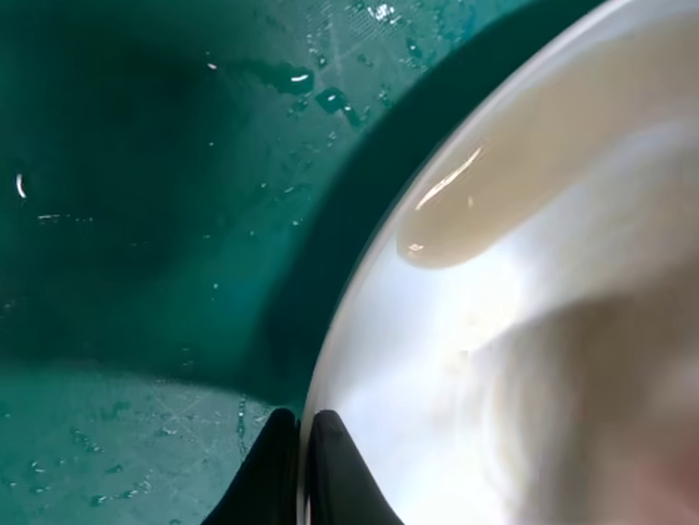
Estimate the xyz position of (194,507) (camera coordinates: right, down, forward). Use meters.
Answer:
(-0.035, 0.055, 0.106)

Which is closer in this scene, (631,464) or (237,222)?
(237,222)

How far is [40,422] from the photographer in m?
0.09

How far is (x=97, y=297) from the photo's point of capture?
3.32 inches

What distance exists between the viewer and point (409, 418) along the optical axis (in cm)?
11.4

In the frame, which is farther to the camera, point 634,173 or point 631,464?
point 631,464

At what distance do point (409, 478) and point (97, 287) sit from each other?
86 mm

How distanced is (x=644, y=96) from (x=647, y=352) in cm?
6.2

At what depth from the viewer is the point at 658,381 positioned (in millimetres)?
130

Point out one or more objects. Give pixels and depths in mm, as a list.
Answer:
- light-blue plate (570, 291): 112 mm

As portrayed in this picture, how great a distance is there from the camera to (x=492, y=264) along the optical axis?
104 mm

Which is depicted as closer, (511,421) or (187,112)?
(187,112)

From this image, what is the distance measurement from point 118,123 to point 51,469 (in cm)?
7.1

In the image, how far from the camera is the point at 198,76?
0.08 m

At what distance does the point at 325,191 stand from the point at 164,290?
0.04m

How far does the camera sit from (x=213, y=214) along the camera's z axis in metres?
0.09

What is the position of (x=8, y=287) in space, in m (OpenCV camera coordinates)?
(-0.060, 0.004, 0.079)

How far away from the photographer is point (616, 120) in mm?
101
